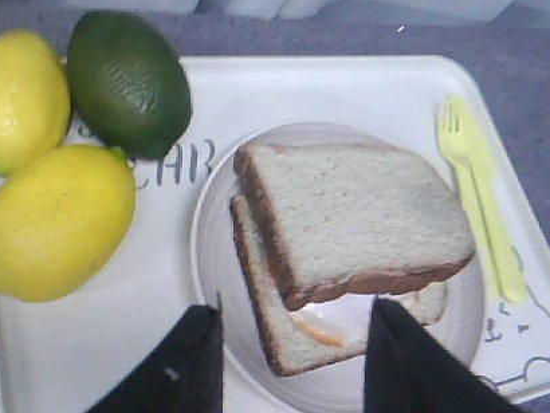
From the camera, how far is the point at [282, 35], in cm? 48.6 cm
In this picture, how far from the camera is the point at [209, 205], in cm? 38.8 cm
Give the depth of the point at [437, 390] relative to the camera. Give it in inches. 3.3 in
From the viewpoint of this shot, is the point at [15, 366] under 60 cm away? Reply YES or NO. YES
